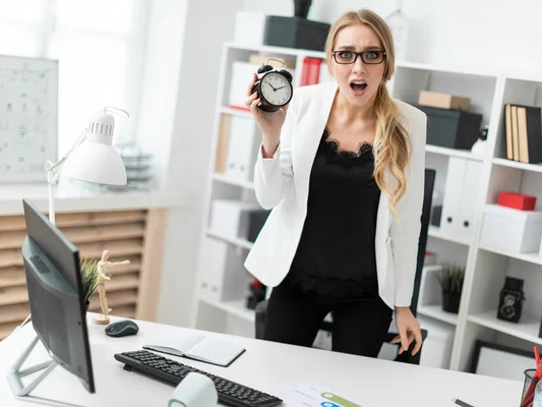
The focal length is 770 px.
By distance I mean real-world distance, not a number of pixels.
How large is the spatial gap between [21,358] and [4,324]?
1.75m

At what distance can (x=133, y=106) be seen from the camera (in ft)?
13.7

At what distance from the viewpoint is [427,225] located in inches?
112

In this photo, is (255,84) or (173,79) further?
(173,79)

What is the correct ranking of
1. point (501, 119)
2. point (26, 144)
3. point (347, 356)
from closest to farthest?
point (347, 356)
point (501, 119)
point (26, 144)

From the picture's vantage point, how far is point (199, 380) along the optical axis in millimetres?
1636

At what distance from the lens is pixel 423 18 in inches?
138

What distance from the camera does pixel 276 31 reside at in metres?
3.72

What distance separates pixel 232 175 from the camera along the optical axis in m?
3.91

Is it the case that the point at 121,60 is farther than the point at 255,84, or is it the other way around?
the point at 121,60

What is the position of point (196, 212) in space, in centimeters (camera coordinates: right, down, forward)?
(-40, 5, 419)

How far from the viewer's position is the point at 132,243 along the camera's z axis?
3.94 meters

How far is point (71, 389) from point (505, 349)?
1.99 m

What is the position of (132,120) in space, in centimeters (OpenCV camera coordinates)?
(-75, -45, 418)

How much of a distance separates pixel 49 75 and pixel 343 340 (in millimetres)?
2072

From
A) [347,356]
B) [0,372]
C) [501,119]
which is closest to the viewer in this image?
[0,372]

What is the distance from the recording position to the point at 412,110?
7.83 ft

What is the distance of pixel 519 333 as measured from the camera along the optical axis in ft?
9.93

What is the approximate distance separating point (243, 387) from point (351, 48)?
3.45ft

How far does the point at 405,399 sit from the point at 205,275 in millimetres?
2210

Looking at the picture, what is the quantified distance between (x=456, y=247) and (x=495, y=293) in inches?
11.8

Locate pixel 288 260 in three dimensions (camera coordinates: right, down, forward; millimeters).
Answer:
(52, 173, 2334)
